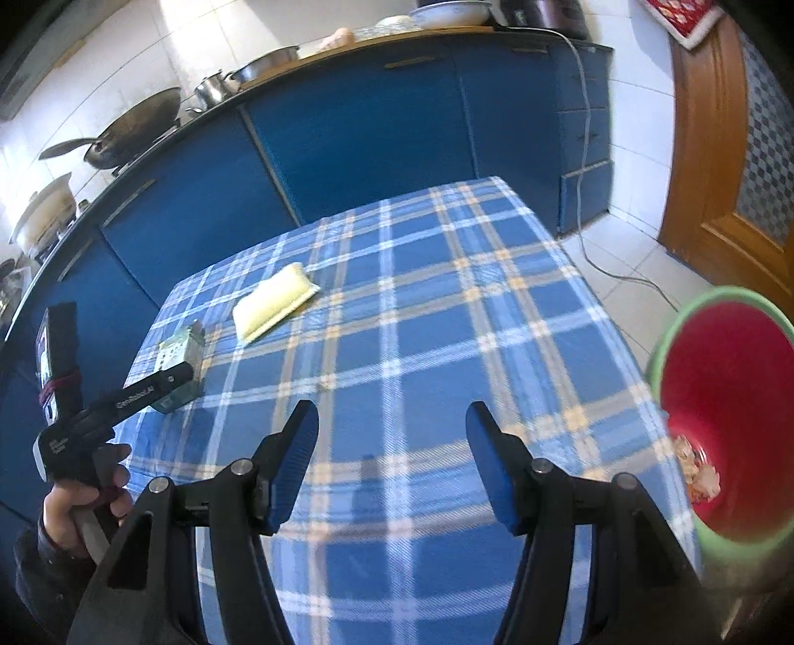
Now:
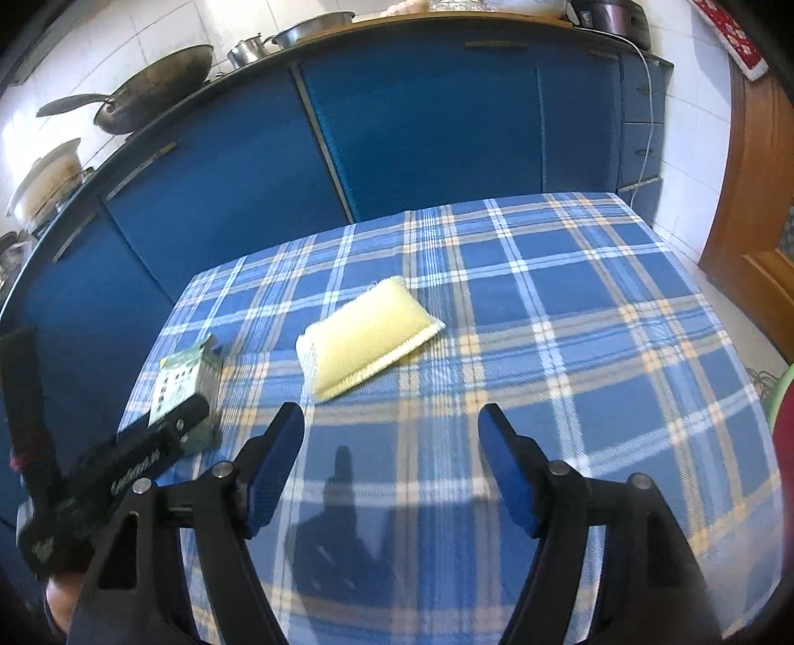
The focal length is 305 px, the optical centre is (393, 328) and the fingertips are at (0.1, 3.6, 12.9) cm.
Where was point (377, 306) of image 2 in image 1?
[279, 282]
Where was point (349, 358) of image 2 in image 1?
[260, 315]
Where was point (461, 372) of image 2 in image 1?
[327, 316]
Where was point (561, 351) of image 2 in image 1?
[396, 295]
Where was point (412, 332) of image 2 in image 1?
[297, 296]
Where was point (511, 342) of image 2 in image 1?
[364, 293]
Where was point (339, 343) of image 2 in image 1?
[255, 307]
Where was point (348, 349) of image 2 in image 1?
[260, 309]
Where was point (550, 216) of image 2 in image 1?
[427, 204]
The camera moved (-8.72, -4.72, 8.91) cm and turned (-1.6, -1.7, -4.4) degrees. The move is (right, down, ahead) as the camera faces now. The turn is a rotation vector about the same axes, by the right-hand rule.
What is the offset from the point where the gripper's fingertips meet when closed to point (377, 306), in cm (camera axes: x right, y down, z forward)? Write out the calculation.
Same point in image 1: (279, 282)
Lens distortion: too large to triangulate
Depth ≈ 19.0 cm
Right of the camera = (x - centre x) · depth / focal length = (377 - 393) · 19.0 / 305 = -1.0 cm
Down from the camera = (y - centre y) · depth / focal length = (306 - 328) · 19.0 / 305 = -1.4 cm
From the fingertips = (right, down, depth) - fingertips = (-1.0, -1.4, 19.0) - (0.1, 3.6, 12.9) = (-1.1, -5.0, 6.1) cm
If I closed now, would that point be between the fingertips? no
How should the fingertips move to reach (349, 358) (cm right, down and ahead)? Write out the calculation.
Same point in image 1: (260, 315)
Lens distortion: too large to triangulate
Depth ≈ 17.9 cm
Right of the camera = (x - centre x) · depth / focal length = (349 - 393) · 17.9 / 305 = -2.6 cm
Down from the camera = (y - centre y) · depth / focal length = (358 - 328) · 17.9 / 305 = 1.8 cm
From the fingertips = (right, down, depth) - fingertips = (-2.6, 1.8, 17.9) - (0.1, 3.6, 12.9) = (-2.7, -1.8, 5.0) cm
If I closed now, would that point be between the fingertips? no
